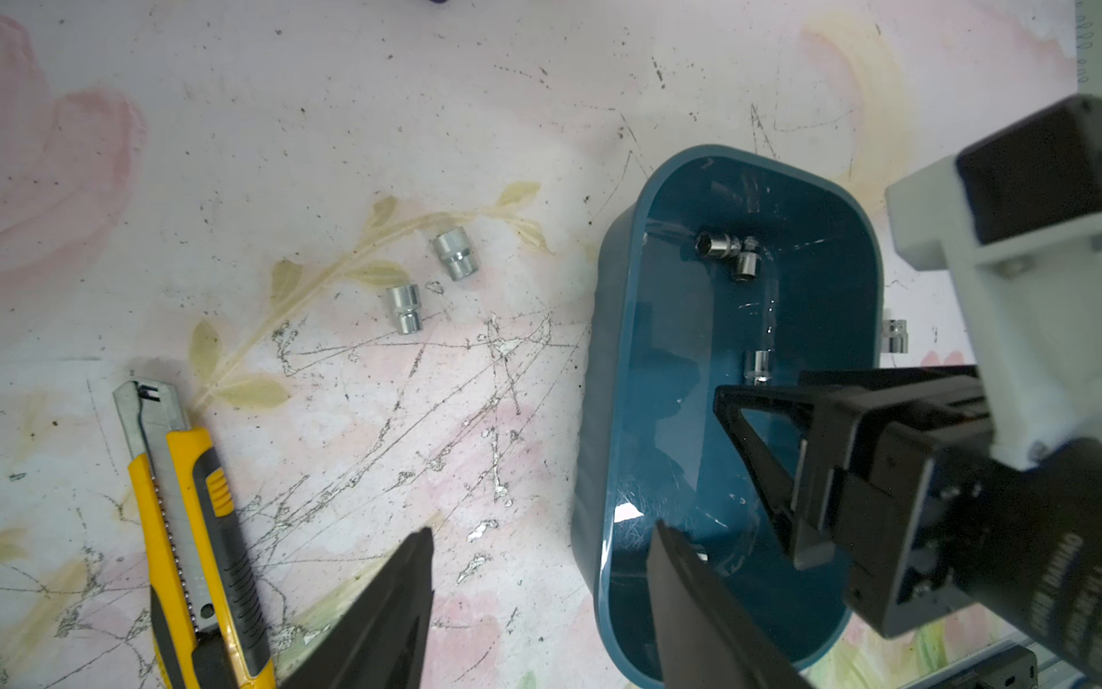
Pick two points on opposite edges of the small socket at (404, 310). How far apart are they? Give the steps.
Actual size ≈ 2.3 cm
Edges: (400, 286), (409, 333)
Size in the image = √((409 − 400)² + (333 − 286)²) = 48 px
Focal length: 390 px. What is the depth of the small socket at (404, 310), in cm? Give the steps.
Distance from the camera = focal length × actual size / size in the image = 390 × 2.3 / 48 = 18.7 cm
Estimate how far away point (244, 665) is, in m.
0.170
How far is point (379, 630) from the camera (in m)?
0.069
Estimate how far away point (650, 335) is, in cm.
24.9
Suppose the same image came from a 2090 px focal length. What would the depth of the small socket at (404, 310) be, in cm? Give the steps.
Distance from the camera = focal length × actual size / size in the image = 2090 × 2.3 / 48 = 100.1 cm
